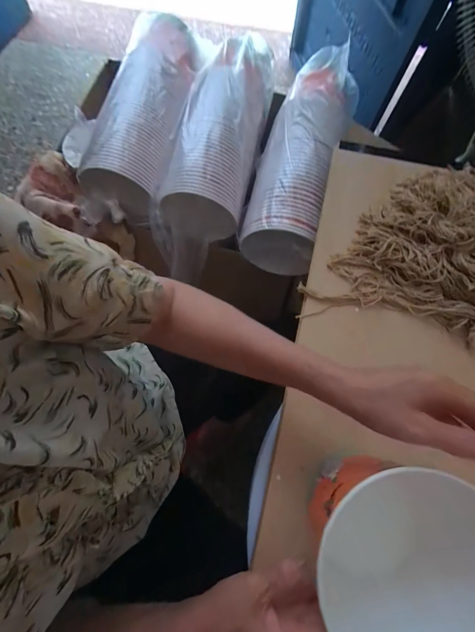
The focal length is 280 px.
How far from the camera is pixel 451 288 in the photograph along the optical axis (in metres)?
0.386

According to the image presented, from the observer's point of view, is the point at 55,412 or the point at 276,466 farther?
the point at 276,466

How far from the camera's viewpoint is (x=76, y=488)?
219 millimetres

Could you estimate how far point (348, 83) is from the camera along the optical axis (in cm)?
64.1

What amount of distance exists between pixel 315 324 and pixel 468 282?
0.695ft

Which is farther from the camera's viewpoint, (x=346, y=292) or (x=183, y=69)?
(x=183, y=69)

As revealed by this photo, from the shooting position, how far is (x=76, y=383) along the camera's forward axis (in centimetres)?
23.0

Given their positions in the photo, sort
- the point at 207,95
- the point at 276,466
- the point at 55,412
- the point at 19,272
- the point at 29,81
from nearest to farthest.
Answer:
the point at 19,272, the point at 55,412, the point at 276,466, the point at 207,95, the point at 29,81

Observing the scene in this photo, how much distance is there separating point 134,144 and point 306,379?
1.846 ft

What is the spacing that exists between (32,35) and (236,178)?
6.119 ft

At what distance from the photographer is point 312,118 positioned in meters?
0.560

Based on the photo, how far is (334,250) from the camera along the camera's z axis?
426 millimetres

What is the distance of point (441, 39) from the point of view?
830mm

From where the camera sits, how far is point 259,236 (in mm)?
534

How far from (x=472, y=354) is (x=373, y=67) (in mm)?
1133

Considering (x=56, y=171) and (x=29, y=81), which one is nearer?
(x=56, y=171)

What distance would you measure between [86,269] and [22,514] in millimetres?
178

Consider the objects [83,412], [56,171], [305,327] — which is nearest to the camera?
[83,412]

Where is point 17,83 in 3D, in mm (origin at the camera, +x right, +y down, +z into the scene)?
(-1165, -1232, 1463)

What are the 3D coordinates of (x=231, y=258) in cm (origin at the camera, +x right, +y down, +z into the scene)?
(-1.4, -13.9, 66.8)

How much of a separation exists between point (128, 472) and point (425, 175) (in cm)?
58.1

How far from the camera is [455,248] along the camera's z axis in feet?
1.272

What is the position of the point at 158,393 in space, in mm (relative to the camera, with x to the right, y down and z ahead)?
(-121, 118, 422)
